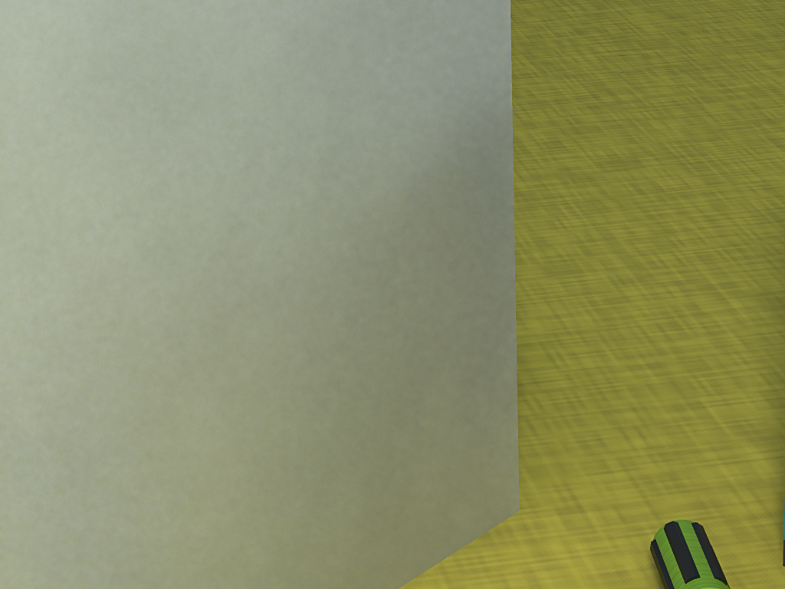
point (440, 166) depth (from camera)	756 mm
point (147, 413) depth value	665 mm
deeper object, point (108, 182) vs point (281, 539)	Point (281, 539)
